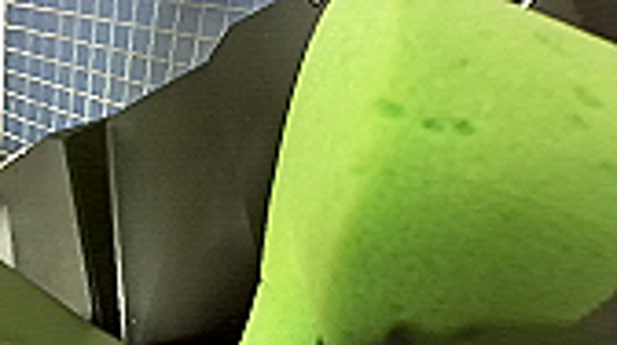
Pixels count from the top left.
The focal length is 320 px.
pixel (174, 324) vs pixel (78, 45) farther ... pixel (78, 45)
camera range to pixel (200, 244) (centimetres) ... 28.4
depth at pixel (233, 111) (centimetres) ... 23.5
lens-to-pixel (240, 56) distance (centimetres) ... 23.0
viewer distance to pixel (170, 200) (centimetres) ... 30.5
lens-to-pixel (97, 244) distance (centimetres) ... 32.1
